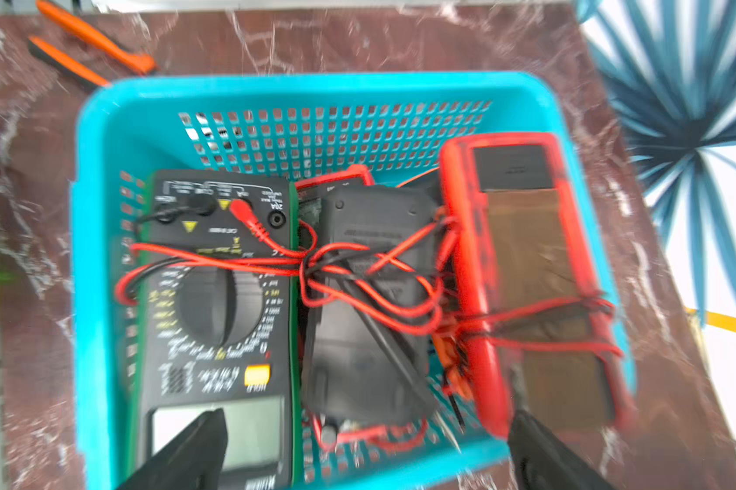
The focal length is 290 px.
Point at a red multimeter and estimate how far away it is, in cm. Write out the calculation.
Position in the image: (523, 258)
Opposite edges: (459, 300), (594, 269)
Size in the image = sqrt((594 - 459)^2 + (300 - 269)^2) = 139 px
Actual size ≈ 8.7 cm
Depth = focal length * actual size / size in the image = 290 * 8.7 / 139 = 18.2 cm
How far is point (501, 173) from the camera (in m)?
0.202
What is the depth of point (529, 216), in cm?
19.4
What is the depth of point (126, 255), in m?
0.183
